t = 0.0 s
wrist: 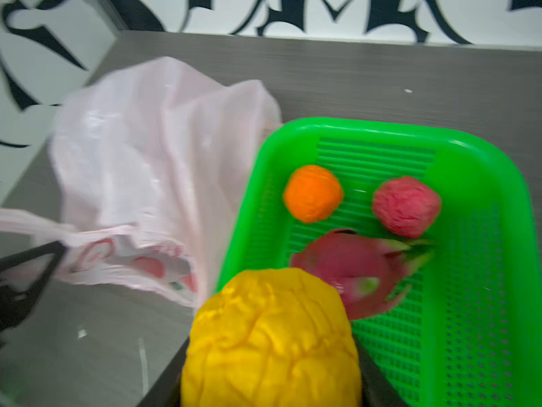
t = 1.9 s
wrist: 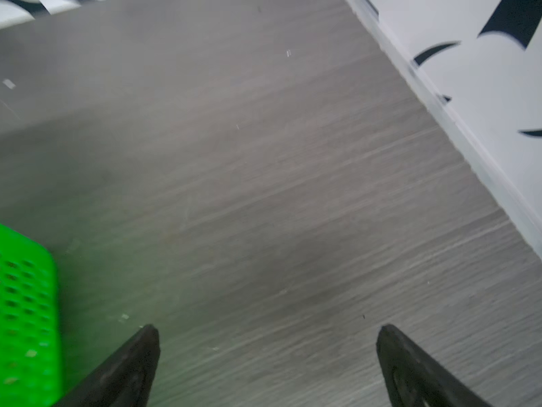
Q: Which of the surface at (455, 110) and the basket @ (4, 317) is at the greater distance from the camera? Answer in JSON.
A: {"result": "surface at (455, 110)"}
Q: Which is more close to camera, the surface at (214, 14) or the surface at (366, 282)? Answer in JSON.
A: {"result": "surface at (366, 282)"}
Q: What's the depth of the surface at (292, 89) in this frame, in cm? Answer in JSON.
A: {"result_cm": 24}
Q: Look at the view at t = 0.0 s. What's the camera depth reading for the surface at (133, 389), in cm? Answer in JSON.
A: {"result_cm": 30}
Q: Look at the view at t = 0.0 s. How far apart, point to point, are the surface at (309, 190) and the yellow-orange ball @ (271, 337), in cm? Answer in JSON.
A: {"result_cm": 23}
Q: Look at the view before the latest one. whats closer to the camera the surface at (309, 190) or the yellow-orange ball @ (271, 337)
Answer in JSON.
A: {"result": "yellow-orange ball @ (271, 337)"}
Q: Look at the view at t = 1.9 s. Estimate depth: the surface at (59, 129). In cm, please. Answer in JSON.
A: {"result_cm": 23}
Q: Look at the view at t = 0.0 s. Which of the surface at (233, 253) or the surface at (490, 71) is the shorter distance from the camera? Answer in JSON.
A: {"result": "surface at (233, 253)"}
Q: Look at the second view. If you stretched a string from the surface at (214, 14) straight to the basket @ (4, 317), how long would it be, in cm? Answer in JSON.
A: {"result_cm": 33}
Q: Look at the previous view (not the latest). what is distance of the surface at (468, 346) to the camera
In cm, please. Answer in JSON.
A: {"result_cm": 21}
